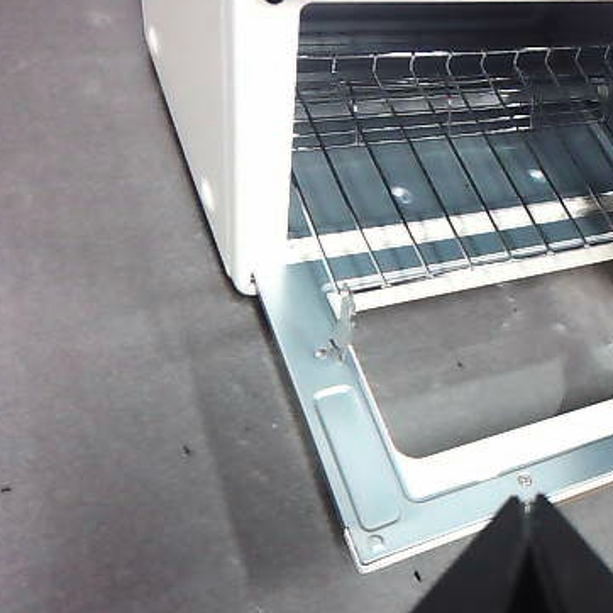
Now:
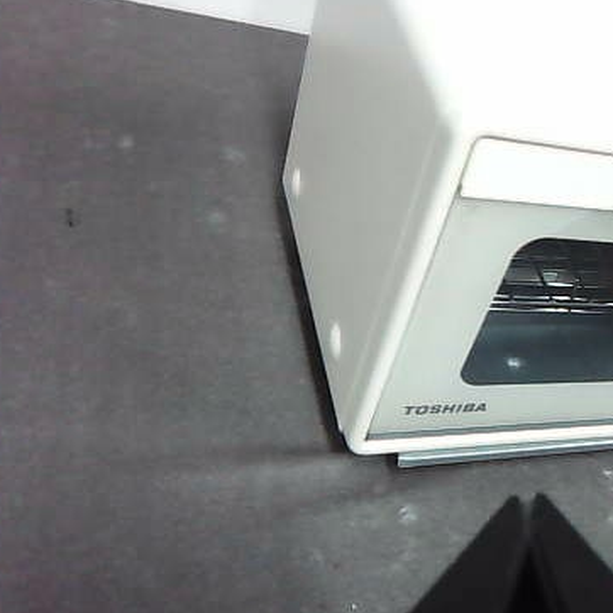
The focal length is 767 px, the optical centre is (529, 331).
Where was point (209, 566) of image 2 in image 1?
[140, 408]
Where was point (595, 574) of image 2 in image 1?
on the gripper
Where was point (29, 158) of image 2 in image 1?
out of view
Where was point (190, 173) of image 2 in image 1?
[57, 44]
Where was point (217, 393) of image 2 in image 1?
[121, 260]
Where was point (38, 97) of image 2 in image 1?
out of view
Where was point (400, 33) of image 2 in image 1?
out of view
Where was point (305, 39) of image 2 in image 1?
out of view
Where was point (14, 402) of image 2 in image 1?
out of view
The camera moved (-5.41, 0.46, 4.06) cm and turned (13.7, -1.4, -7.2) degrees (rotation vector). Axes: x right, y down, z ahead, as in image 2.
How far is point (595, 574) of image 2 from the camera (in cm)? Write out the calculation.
In image 1: it moves with the camera, so can't triangulate
Estimated depth ≈ 9.2 cm
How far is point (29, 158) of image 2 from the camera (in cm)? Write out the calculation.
In image 1: out of view, so can't triangulate
Estimated depth ≈ 44.6 cm
